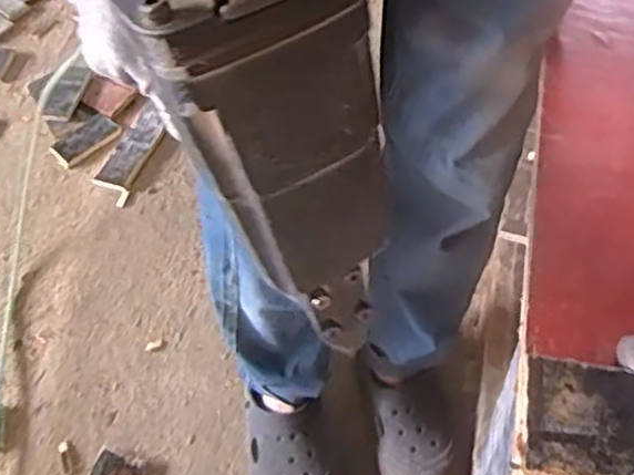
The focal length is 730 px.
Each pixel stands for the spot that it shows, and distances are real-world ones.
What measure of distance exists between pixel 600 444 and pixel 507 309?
0.697 m

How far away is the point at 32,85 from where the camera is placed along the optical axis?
1.490m

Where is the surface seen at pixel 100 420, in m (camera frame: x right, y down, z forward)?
(-0.304, 0.254, 1.084)

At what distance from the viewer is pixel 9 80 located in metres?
1.498

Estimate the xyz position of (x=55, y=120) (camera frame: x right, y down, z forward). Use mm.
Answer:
(-491, -229, 1394)

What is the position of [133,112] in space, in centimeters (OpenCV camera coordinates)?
(-35.0, -24.7, 140.9)

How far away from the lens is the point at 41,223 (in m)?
1.282

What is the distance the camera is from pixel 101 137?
1387 mm

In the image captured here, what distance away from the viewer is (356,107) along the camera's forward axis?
0.247 meters

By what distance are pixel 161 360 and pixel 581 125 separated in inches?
31.67

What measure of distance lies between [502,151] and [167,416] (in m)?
0.676

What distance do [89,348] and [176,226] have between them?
0.809ft

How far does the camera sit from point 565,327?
420 mm

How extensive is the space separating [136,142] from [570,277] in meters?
1.055

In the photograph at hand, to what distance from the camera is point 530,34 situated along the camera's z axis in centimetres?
52.3

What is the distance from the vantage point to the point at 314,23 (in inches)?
8.39

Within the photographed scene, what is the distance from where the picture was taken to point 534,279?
43.7 centimetres

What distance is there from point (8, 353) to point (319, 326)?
917 mm
